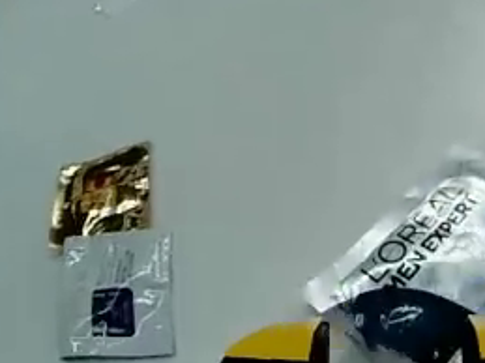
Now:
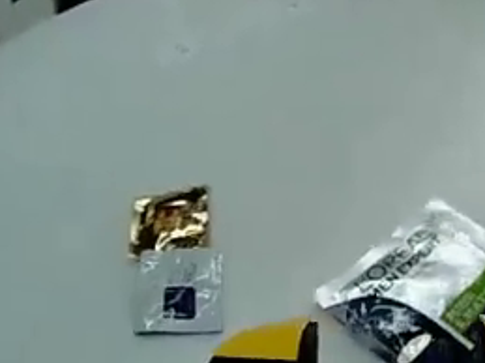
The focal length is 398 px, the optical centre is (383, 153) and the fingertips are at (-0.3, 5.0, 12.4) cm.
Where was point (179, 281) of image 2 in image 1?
[111, 280]
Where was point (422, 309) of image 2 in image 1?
[464, 302]
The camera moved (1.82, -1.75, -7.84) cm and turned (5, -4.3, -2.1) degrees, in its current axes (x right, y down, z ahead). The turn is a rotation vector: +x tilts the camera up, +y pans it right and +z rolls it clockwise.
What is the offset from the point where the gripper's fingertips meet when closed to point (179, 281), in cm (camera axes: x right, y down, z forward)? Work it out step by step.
In image 1: (111, 280)
Lens distortion: too large to triangulate
Estimated depth ≈ 22.5 cm
Right of the camera ≈ -13.3 cm
Down from the camera ≈ 8.3 cm
From the fingertips = (right, down, depth) - fingertips = (-13.3, 8.3, 22.5) - (-0.3, 5.0, 12.4) = (-13.0, 3.3, 10.1) cm
Would closing now pinch that exact spot? no
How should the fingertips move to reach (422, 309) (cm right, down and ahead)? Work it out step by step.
In image 1: (464, 302)
Lens distortion: large, but it mostly cancels out here
Corrected for the turn = (464, 302) rotated by (-5, 4.3, 2.1) degrees = (493, 350)
Parallax in x = 493 - 422 = 71 px
Pixels from centre = 493 - 383 = 110 px
Depth = (focal length · move right - pixels from centre · move ahead) / parallax = (398 · 1.82 - 110 · (-7.84)) / 71 = (724.36 - (-862.4)) / 71 = 1586.76 / 71 = 22.3 cm
Right of the camera ≈ 2.3 cm
Down from the camera ≈ 9.3 cm
From the fingertips = (right, down, depth) - fingertips = (2.3, 9.3, 22.3) - (-0.3, 5.0, 12.4) = (2.6, 4.3, 9.9) cm
Would closing now pinch that exact spot? no
